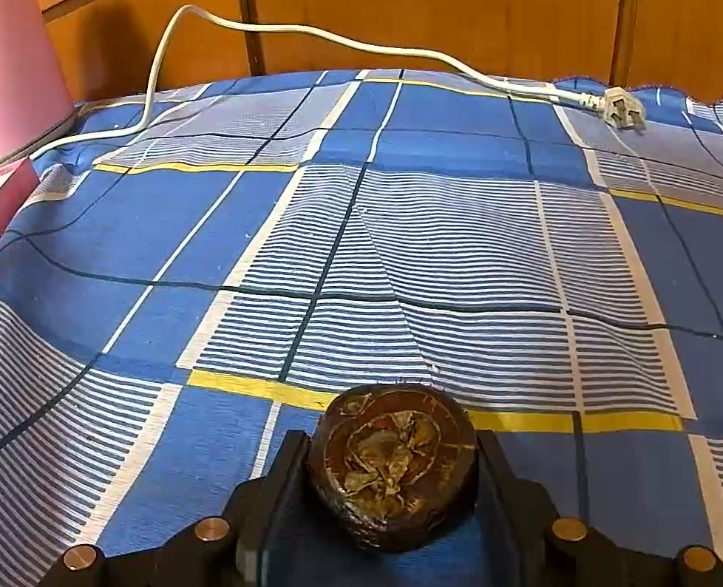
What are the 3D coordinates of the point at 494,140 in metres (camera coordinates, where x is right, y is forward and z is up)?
(0.084, 0.270, 0.098)

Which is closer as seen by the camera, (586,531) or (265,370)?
(586,531)

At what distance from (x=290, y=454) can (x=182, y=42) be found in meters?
0.509

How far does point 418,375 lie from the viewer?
141mm

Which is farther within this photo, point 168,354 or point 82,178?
point 82,178

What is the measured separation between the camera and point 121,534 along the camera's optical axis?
0.099m

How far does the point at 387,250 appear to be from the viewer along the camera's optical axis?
0.193m

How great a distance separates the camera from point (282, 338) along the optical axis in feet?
0.520

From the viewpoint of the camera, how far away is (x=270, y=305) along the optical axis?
173mm

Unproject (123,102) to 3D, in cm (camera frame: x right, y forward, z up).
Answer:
(-26.8, 42.9, 21.7)

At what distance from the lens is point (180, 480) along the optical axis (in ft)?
0.376

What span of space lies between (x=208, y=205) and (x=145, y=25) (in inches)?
14.72

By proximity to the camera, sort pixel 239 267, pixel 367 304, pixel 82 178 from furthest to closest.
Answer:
1. pixel 82 178
2. pixel 239 267
3. pixel 367 304

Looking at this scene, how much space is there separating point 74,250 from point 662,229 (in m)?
0.313

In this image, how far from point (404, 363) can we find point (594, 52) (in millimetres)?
411

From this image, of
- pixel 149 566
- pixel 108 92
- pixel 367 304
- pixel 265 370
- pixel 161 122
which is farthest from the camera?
pixel 108 92

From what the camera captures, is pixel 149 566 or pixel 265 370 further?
pixel 265 370

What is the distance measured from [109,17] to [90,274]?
0.439m

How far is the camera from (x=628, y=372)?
13.3cm

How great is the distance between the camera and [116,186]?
0.875 ft

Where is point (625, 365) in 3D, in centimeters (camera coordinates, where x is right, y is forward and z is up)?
(9.0, 13.5, -2.4)

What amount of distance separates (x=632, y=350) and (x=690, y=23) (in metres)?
0.420

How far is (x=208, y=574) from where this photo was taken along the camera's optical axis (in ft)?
0.206
